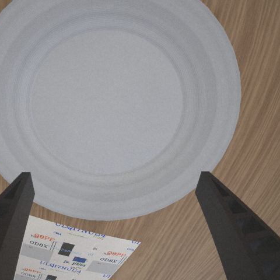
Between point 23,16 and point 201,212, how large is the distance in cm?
27.6

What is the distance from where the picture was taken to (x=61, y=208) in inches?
8.35

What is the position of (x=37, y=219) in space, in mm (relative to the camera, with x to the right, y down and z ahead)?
(-117, 95, 243)

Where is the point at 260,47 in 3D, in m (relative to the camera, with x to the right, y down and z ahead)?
(0.116, -0.084, 0.189)

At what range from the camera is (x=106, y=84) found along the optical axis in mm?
180

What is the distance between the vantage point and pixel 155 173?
0.223 metres

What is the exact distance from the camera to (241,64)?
19.3 cm

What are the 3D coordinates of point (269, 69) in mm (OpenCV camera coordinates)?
(129, -67, 200)

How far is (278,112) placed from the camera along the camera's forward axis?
0.740ft

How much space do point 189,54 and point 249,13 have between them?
7.5 cm

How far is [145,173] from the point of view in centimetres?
22.3

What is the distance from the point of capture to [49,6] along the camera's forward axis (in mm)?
133

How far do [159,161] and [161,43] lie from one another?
0.107 m

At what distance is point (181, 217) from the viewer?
0.900 feet

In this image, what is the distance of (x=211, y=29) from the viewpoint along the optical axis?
0.511 ft
